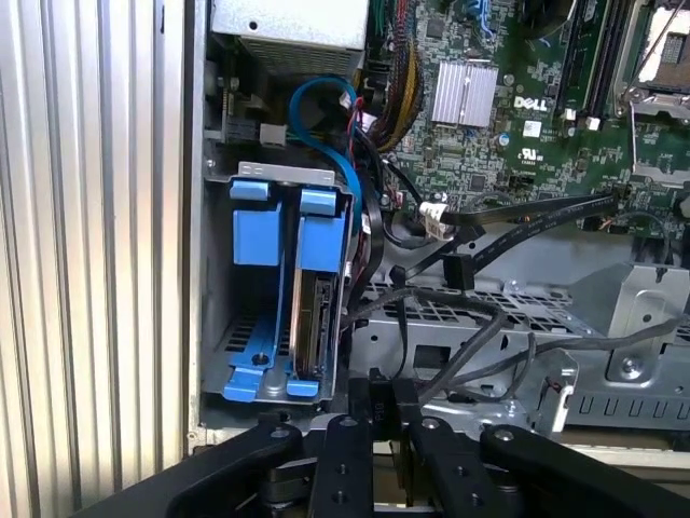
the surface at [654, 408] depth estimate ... 303 millimeters
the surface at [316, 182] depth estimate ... 196 millimeters
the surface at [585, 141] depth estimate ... 332 millimeters
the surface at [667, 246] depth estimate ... 357 millimeters
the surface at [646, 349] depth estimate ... 291 millimeters
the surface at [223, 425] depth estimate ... 215 millimeters
